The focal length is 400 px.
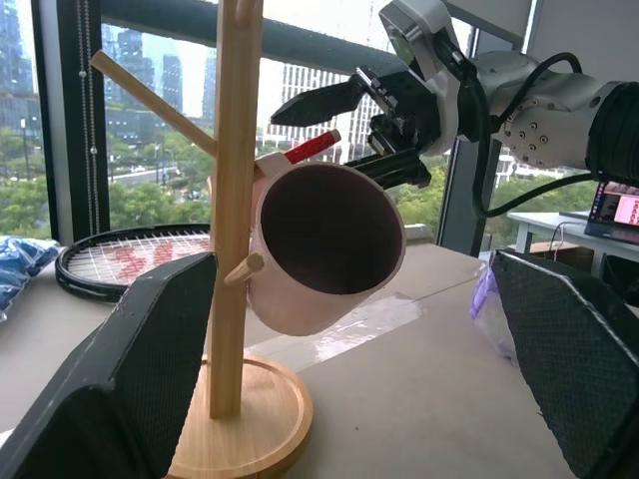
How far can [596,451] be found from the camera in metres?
0.065

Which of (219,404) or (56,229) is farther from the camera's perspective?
(56,229)

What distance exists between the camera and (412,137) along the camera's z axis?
0.949ft

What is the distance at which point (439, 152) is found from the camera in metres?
0.303

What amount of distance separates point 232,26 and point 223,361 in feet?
0.613

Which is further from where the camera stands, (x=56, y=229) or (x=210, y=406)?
(x=56, y=229)

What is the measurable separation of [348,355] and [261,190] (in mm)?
197

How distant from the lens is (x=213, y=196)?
0.215 metres

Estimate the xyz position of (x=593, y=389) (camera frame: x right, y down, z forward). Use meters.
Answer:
(0.046, 0.025, 0.065)

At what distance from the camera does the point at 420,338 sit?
0.411 metres

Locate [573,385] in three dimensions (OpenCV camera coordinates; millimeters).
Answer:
(45, 26, 70)

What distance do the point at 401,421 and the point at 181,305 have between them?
25.5 cm

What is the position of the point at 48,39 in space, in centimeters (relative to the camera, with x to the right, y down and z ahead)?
(-43.5, -32.7, 62.2)

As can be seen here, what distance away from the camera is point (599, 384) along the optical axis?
0.064m

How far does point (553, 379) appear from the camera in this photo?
0.250ft

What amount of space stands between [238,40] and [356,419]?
0.828 ft

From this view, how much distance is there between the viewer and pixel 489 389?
1.097 feet

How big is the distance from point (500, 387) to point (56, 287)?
45.7cm

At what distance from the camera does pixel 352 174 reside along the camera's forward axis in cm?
20.5

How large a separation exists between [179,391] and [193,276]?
0.90 inches

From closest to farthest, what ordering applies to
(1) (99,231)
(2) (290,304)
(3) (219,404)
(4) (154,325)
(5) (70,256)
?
1. (4) (154,325)
2. (2) (290,304)
3. (3) (219,404)
4. (5) (70,256)
5. (1) (99,231)

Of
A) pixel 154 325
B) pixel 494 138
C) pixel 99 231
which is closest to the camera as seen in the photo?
pixel 154 325

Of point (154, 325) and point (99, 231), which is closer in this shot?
point (154, 325)
